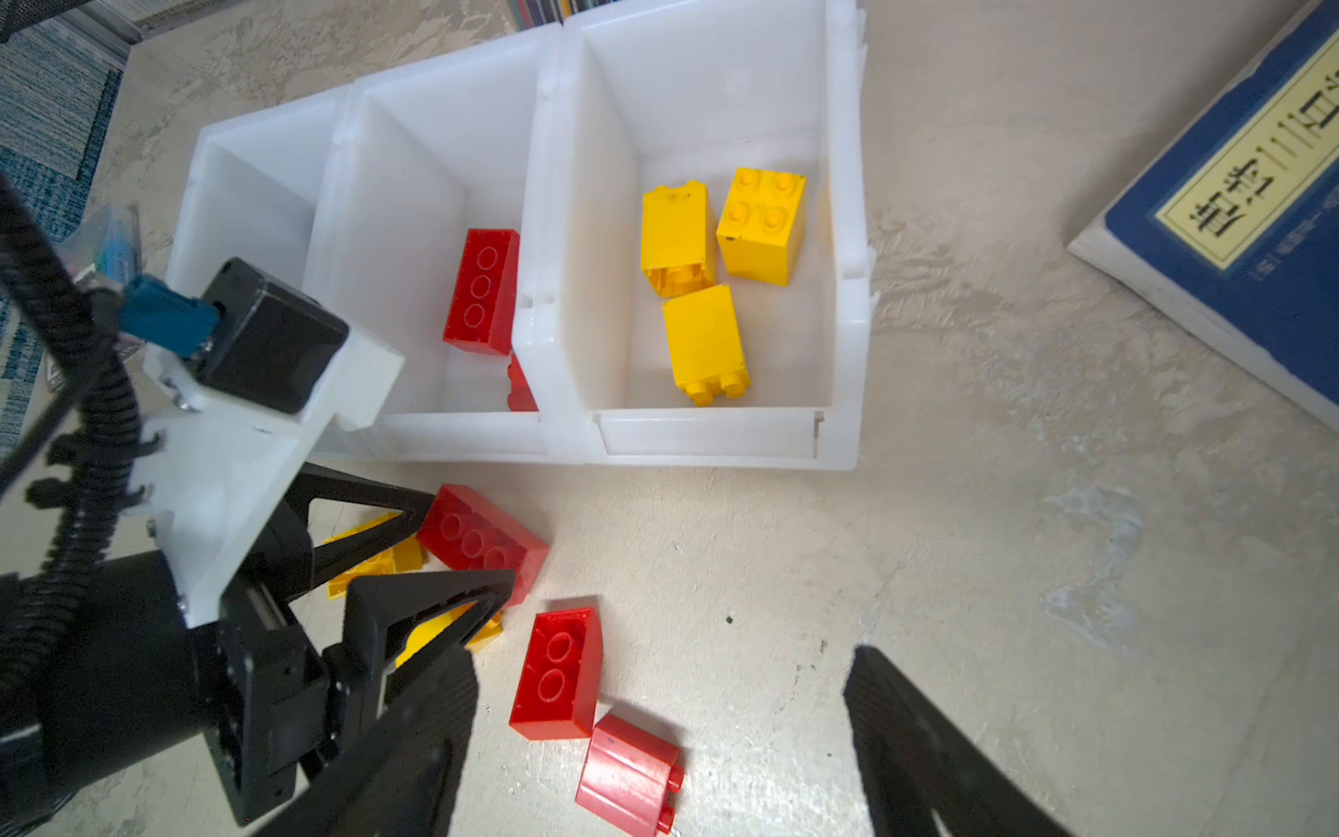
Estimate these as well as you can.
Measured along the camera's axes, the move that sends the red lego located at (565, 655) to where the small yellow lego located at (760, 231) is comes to 3.5 in right, 7.1 in up and 0.6 in back.
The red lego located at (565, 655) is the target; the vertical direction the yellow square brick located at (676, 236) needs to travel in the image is down.
